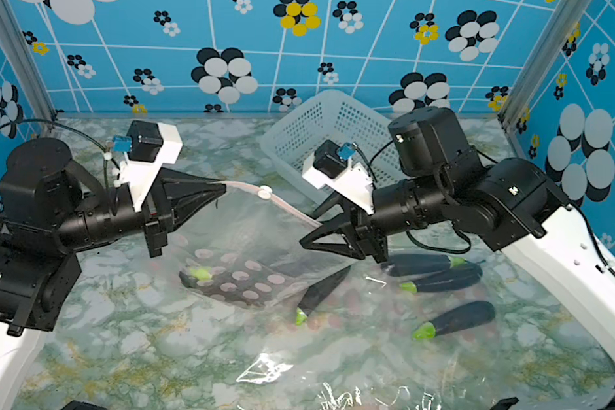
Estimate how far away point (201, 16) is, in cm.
106.0
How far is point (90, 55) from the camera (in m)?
1.133
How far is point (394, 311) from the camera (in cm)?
90.1
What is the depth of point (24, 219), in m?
0.440
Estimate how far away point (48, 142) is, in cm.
46.1
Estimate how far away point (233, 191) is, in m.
0.578
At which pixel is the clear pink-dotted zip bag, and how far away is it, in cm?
(459, 336), 86.9 cm
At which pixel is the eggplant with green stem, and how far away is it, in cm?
(474, 312), 88.9 cm
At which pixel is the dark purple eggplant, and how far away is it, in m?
(456, 280), 0.910 m
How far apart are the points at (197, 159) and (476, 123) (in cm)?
70.4
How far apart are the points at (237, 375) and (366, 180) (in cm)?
48.0
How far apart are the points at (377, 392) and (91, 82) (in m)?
0.925
